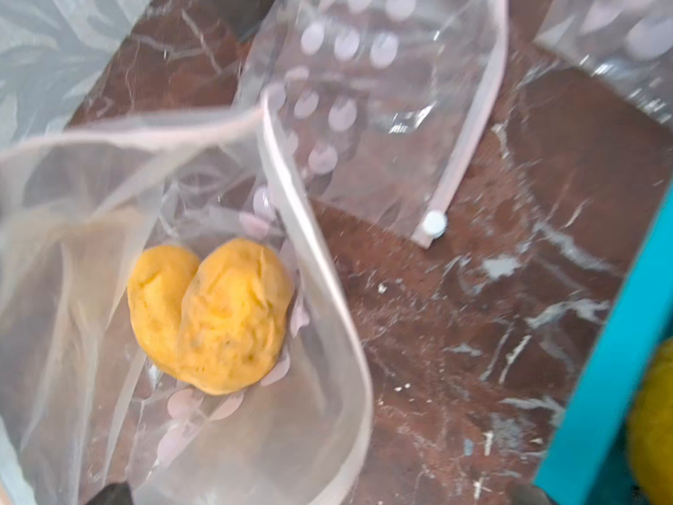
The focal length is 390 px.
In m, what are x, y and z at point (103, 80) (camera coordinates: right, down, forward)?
(-0.305, -0.208, 0.513)

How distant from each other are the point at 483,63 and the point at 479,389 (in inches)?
8.71

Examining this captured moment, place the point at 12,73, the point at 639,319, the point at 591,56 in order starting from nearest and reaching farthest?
the point at 639,319 → the point at 591,56 → the point at 12,73

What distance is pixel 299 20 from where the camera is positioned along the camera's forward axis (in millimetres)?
396

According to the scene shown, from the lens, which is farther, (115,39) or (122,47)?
(115,39)

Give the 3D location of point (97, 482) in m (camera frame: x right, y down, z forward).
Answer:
(-0.185, 0.165, 0.286)

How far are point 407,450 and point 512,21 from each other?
31.0 centimetres

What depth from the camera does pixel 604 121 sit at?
275 mm

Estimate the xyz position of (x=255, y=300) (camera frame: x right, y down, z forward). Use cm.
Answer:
(-5.0, 2.8, 23.9)

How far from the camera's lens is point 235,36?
44.6 centimetres

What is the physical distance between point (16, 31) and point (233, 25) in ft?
0.95

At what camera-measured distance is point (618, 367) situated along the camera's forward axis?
13.3 cm

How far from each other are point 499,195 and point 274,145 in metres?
0.21

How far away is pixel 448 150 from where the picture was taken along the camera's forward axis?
29.5 cm

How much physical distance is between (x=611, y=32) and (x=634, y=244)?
0.439 feet

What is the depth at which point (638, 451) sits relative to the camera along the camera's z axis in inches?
6.89

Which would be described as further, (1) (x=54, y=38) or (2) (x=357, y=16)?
(1) (x=54, y=38)

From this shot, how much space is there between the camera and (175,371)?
25.2 cm

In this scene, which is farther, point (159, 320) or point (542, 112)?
point (542, 112)

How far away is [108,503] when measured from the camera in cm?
8.0

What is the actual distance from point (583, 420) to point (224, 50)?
1.500ft

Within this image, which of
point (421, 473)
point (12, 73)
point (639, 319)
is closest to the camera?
point (639, 319)

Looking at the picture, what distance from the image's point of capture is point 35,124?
53.8 centimetres
